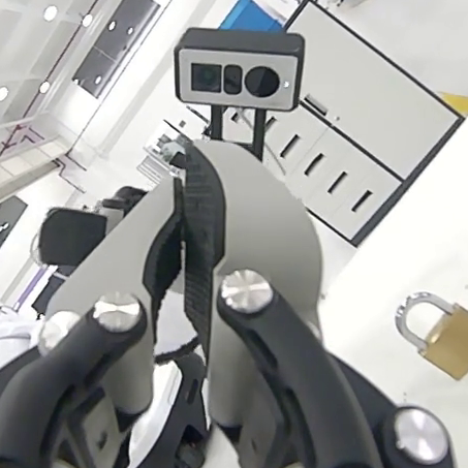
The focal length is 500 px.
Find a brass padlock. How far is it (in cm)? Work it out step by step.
Location: (454, 346)
Edges: (422, 357), (458, 305)
Size in pixels = sqrt((458 - 422)**2 + (357 - 305)**2) = 63 px
Real size ~ 4.4 cm
Distance = focal length * real size / size in pixels = 500 * 4.4 / 63 = 34.9 cm
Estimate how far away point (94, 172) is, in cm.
718.0
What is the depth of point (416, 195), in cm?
56.0
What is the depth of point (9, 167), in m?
7.126
